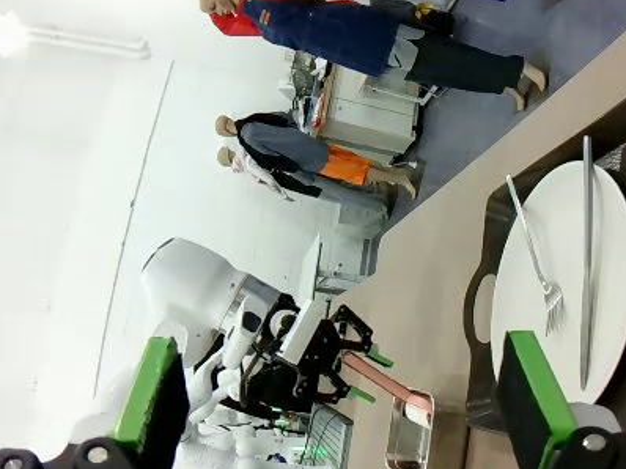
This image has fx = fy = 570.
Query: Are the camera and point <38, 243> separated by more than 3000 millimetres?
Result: Yes
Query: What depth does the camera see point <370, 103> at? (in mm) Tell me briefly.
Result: In this image, the depth of point <370, 103> is roughly 4043 millimetres.
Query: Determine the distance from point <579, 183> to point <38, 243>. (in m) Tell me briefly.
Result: The distance of point <579, 183> from point <38, 243> is about 4.826 metres.
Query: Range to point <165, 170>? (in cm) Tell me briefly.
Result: Seen from the camera, point <165, 170> lies at a depth of 497.7 centimetres.
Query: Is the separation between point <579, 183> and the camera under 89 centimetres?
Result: Yes
